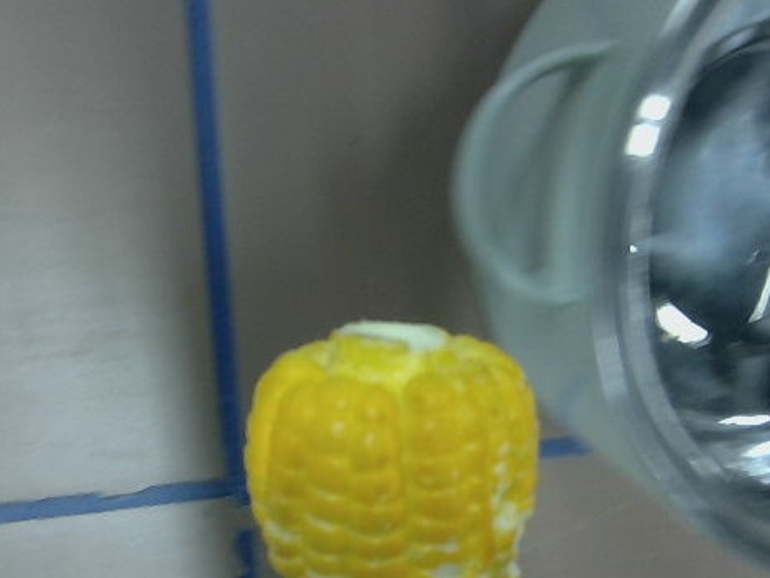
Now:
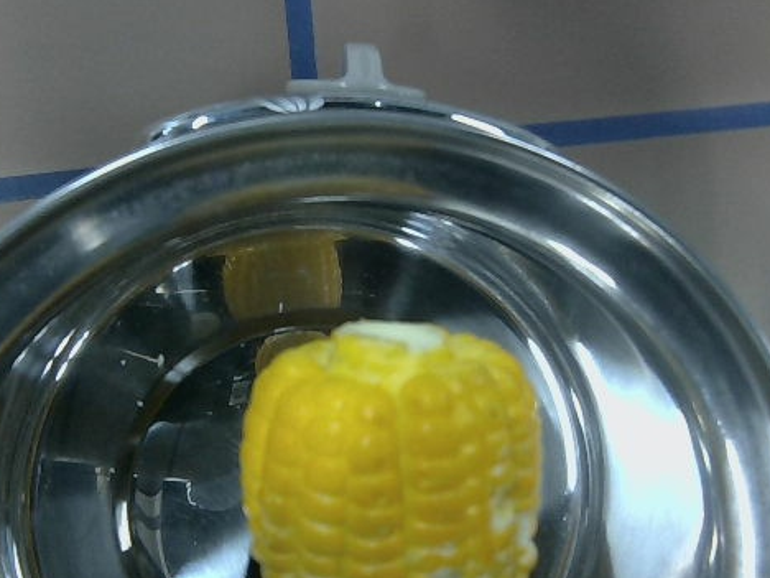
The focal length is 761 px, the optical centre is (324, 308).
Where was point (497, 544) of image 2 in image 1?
moved
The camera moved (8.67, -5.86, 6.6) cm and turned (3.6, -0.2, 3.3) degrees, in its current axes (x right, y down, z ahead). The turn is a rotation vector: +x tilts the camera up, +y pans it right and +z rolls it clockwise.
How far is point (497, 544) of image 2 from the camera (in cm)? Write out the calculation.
In image 1: it moved, so can't triangulate
Depth ~ 12.5 cm
